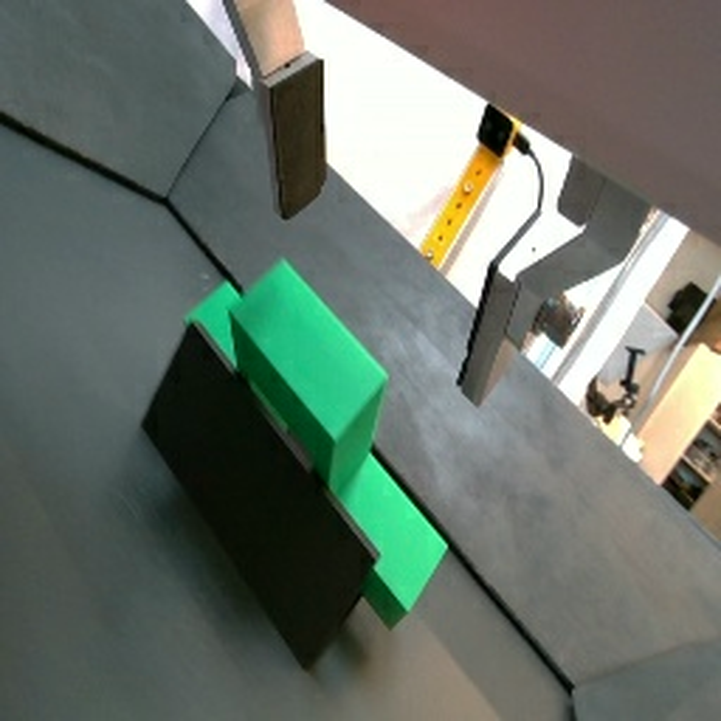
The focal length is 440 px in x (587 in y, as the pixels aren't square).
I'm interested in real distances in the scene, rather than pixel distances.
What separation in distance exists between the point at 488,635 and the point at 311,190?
283mm

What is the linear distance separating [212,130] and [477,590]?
516 millimetres

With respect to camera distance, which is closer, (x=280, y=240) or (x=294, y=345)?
(x=294, y=345)

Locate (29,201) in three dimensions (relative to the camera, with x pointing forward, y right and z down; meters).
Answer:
(0.296, -0.219, -0.083)

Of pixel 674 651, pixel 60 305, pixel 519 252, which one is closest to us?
pixel 519 252

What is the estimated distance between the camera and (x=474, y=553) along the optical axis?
1.271ft

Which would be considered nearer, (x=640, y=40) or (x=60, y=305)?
(x=640, y=40)

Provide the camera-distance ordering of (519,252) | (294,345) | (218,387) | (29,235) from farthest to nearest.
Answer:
(29,235) → (218,387) → (294,345) → (519,252)

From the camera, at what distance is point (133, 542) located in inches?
6.60

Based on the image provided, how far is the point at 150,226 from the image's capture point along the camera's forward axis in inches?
17.13

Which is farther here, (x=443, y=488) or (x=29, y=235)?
(x=443, y=488)

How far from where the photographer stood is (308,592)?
18.3 cm

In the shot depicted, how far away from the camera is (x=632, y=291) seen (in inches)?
20.36

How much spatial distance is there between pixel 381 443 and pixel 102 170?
343mm

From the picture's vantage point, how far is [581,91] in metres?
0.060

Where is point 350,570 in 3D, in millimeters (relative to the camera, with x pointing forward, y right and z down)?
(177, -1, 62)

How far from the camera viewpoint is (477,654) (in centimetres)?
29.4

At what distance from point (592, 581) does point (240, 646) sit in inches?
13.72

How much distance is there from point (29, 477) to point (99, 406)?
5.3 cm

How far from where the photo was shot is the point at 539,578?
386 millimetres

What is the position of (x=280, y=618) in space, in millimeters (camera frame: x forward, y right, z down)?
(187, -31, 81)

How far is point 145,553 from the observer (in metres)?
0.167

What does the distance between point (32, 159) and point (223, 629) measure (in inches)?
13.35
